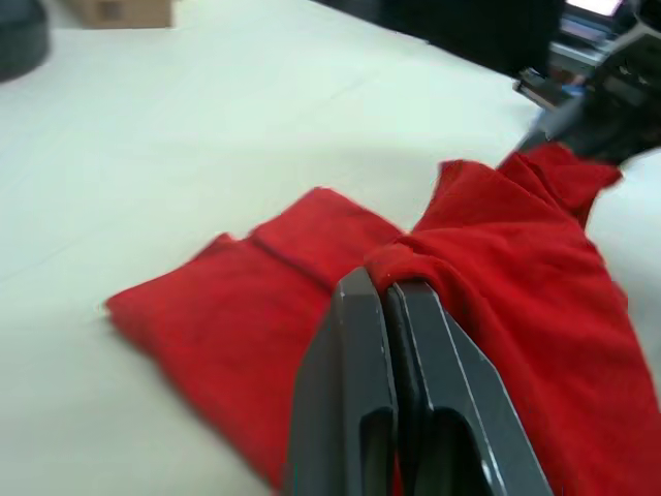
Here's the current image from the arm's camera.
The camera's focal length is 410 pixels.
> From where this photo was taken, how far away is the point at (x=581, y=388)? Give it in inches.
4.2in
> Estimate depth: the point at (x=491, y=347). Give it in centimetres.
8.4cm
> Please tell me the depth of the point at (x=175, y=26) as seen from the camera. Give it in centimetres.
45.3cm
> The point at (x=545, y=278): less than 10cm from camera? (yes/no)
no
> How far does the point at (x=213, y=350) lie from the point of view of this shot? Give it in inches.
7.0in
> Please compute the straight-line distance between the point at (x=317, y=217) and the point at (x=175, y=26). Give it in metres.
0.345m
